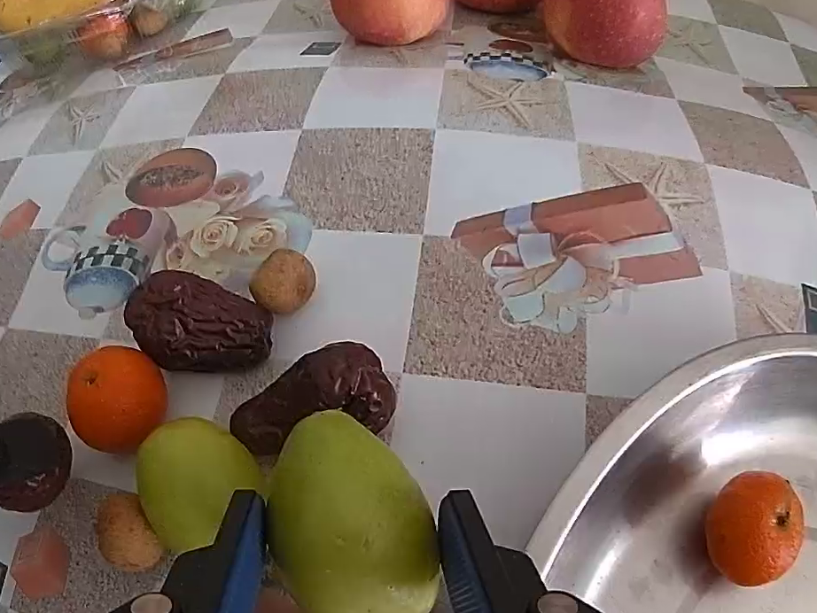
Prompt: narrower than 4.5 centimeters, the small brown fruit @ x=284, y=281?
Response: Yep.

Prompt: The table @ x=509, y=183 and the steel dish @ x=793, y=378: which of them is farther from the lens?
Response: The table, I'd say.

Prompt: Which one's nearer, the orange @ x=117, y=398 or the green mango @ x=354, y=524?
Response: That's the green mango.

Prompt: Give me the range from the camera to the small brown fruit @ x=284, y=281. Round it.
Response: Its depth is about 8 inches.

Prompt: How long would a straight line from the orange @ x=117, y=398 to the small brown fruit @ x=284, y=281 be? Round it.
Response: Somewhere around 3 inches.

